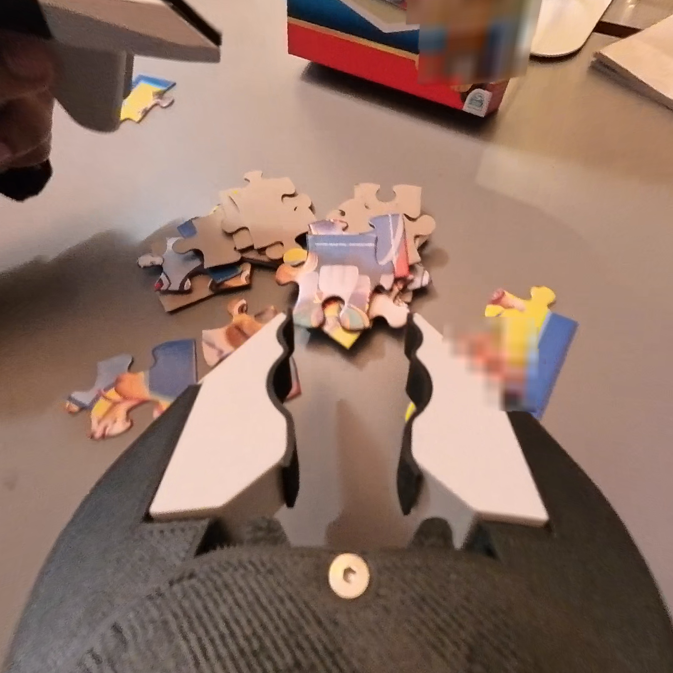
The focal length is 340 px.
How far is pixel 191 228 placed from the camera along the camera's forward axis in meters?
0.230

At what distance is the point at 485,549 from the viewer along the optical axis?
0.199 feet

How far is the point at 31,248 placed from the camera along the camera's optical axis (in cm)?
24.9

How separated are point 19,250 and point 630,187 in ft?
1.372

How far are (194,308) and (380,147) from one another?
18.0 centimetres

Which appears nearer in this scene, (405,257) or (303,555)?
(303,555)

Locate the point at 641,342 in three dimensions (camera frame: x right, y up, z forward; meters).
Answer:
(0.161, -0.004, 0.169)

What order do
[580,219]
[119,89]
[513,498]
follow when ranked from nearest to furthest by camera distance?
1. [513,498]
2. [119,89]
3. [580,219]

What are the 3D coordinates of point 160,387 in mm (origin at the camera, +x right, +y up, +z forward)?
(-97, -28, 191)

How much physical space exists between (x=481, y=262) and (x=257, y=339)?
153 millimetres

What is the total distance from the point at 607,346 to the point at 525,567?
0.546 feet

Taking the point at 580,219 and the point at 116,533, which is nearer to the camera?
the point at 116,533

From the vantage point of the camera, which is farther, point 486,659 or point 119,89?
point 119,89

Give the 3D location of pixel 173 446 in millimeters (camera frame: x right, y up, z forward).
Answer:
(-36, -25, 75)

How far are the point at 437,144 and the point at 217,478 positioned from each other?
26.8 cm

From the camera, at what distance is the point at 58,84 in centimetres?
16.0

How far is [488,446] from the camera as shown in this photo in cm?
7.3

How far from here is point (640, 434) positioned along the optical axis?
151 mm

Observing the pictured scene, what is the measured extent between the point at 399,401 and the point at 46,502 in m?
0.183

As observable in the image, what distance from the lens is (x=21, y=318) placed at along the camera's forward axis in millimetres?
222

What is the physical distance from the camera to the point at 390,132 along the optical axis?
0.855 feet

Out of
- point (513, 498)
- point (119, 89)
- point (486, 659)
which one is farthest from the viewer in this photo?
point (119, 89)

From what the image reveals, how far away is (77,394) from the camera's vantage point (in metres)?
0.194
